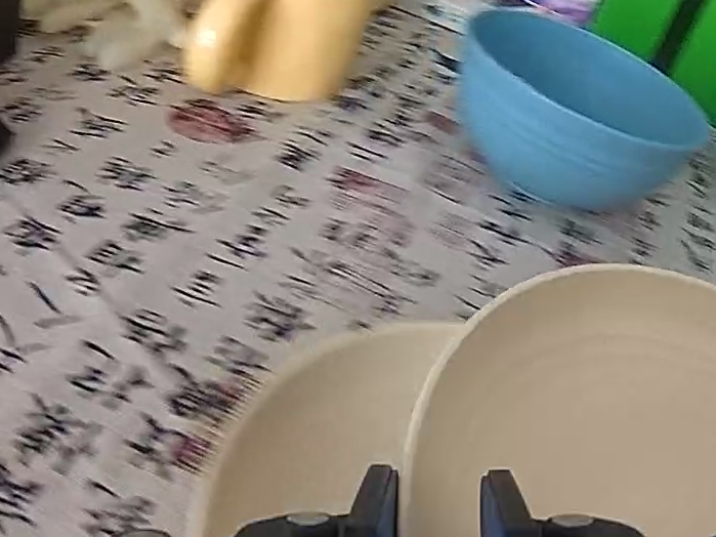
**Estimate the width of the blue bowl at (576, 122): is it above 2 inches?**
yes

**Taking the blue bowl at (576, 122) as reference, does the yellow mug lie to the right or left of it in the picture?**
left

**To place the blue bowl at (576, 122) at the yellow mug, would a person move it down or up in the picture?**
up

